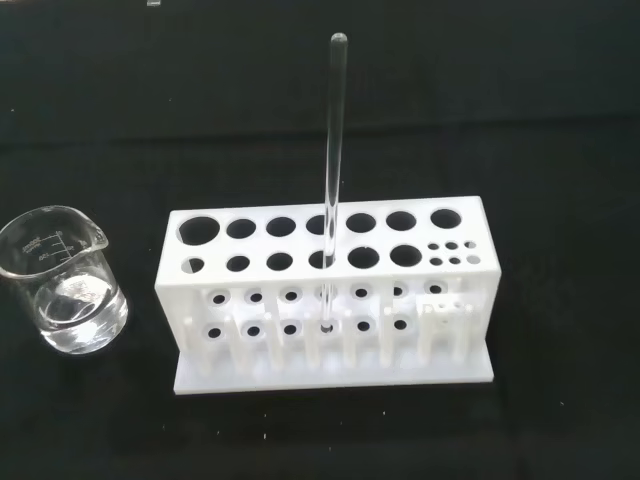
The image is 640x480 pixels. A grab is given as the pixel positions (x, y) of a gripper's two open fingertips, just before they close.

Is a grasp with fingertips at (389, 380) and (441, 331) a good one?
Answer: No

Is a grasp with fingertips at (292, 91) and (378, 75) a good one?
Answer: Yes

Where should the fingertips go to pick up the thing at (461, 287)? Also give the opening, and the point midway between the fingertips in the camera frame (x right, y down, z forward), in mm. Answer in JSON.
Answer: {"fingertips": [[315, 76], [315, 108]], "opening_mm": 29, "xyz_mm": [-4, -78, 318]}

